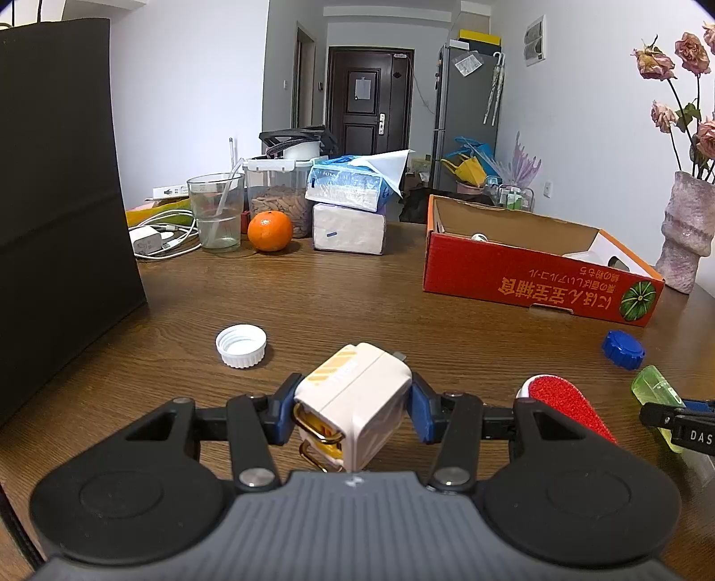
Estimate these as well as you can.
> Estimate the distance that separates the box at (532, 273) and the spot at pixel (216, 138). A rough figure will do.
~2775 mm
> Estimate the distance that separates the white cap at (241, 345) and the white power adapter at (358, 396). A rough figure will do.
~161 mm
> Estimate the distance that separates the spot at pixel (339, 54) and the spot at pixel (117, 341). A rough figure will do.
~4832 mm
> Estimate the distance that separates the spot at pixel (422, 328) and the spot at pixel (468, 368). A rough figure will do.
~65 mm
